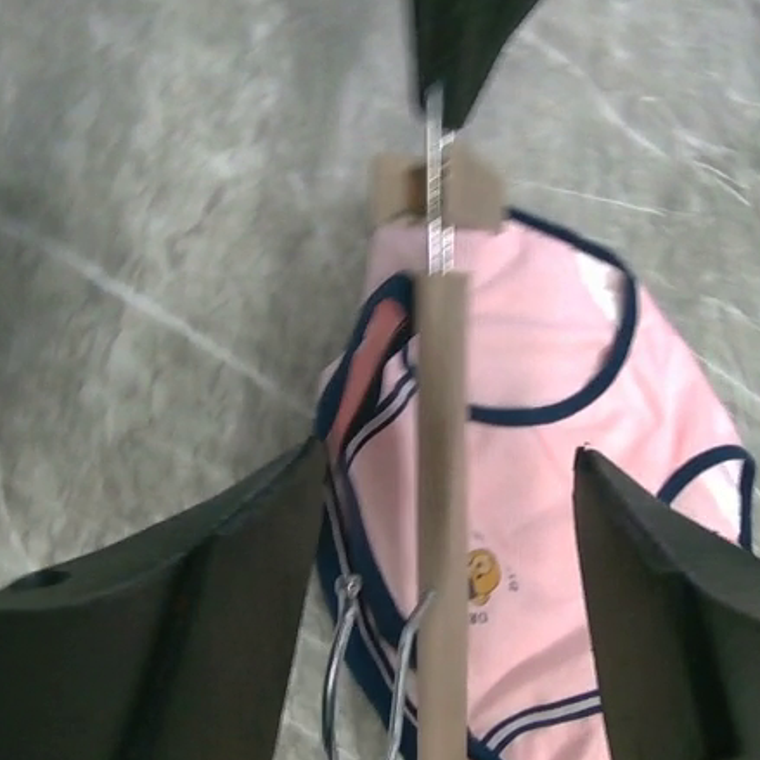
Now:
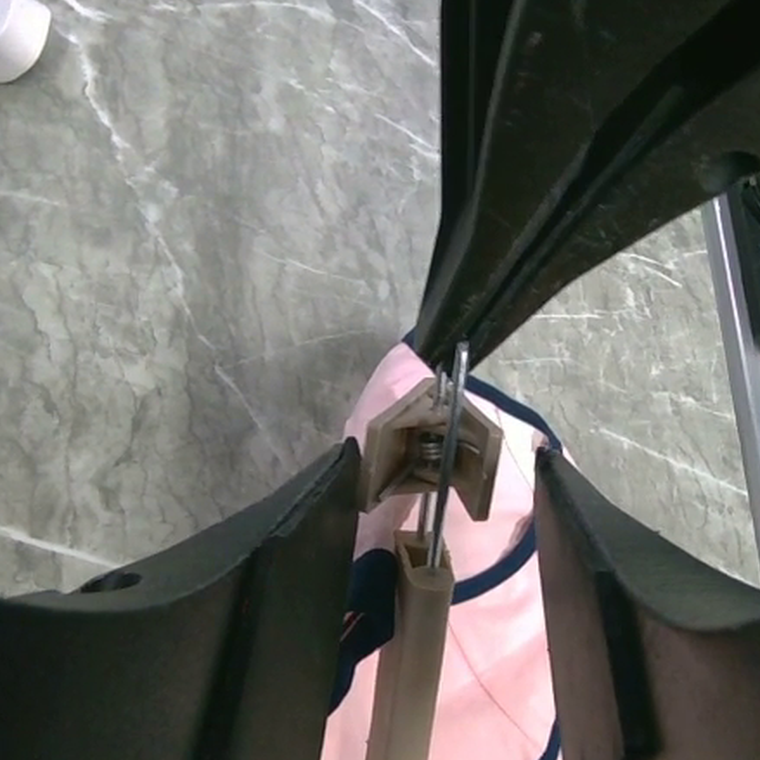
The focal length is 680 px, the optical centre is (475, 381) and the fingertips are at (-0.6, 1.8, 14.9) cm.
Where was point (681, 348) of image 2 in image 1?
[739, 263]
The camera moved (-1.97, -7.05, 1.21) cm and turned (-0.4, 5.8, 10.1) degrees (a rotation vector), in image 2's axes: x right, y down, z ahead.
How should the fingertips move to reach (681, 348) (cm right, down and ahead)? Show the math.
Match in image 1: (739, 263)
Lens distortion: small
Corrected for the turn = (739, 263) rotated by (0.4, -5.8, -10.1) degrees = (639, 225)
Disparity in y = 225 − 348 = -123 px
Pixels from centre = 225 − 381 = -156 px
Depth = (focal length × move down − pixels from centre × move ahead) / disparity = (680 × (-7.05) − (-156) × 1.21) / (-123) = (-4794 − (-188.76)) / (-123) = -4605.24 / (-123) = 37.4 cm
Right of the camera = (x − centre x) × depth / focal length = (681 − 475) × 37.4 / 680 = 11.3 cm
Down from the camera = (y − centre y) × depth / focal length = (348 − 381) × 37.4 / 680 = -1.8 cm
Offset = (right, down, depth) − fingertips = (11.3, -1.8, 37.4) − (-0.6, 1.8, 14.9) = (11.9, -3.6, 22.5) cm
Between the fingers? no
